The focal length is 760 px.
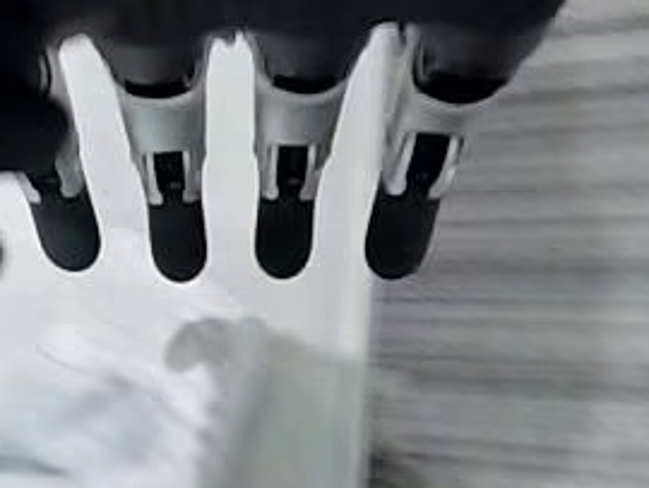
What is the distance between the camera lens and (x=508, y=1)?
0.278ft

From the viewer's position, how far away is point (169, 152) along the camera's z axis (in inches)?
7.10

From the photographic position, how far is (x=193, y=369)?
8.40 inches

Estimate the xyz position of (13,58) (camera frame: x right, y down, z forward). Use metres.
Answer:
(-0.019, -0.012, 0.048)

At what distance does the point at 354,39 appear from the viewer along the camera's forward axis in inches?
2.94

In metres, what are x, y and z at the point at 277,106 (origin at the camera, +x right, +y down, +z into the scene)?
(-0.009, -0.025, 0.151)

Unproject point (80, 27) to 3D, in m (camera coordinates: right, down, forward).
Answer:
(-0.017, -0.015, 0.054)

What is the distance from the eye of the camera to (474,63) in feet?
0.311

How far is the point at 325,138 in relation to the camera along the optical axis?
173mm

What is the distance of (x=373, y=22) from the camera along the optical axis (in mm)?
73

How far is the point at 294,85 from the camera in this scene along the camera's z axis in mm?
141

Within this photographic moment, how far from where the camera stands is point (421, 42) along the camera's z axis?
0.275 ft
